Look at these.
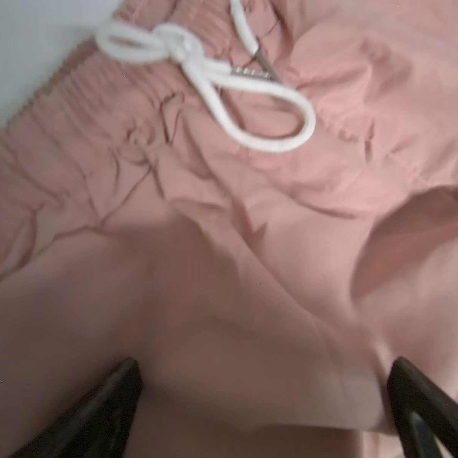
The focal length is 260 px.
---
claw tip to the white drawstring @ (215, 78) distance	120 mm
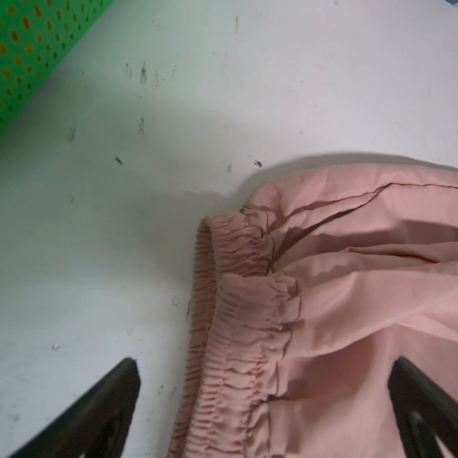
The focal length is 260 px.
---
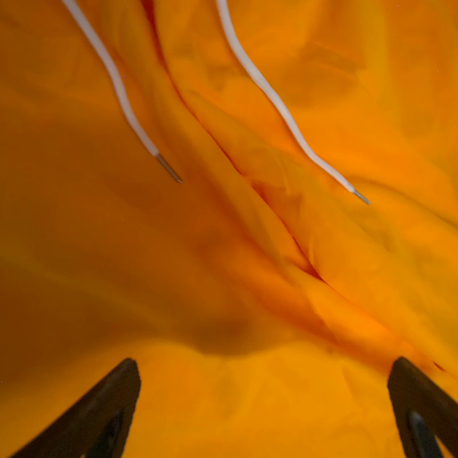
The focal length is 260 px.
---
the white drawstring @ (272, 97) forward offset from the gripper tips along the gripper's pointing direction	124 mm
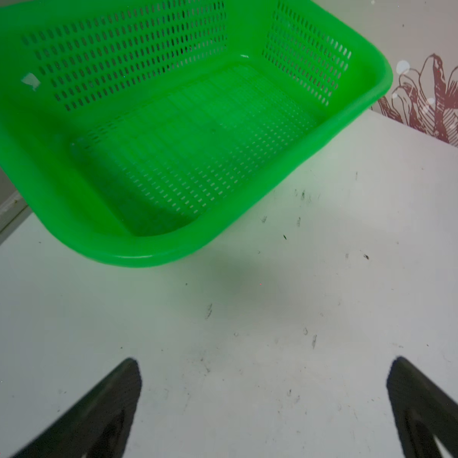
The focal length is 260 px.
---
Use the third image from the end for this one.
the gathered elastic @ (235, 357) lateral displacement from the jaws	15 mm left
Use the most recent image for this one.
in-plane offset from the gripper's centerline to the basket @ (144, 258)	66 mm left, 6 mm up
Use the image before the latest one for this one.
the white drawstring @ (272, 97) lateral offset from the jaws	8 mm right
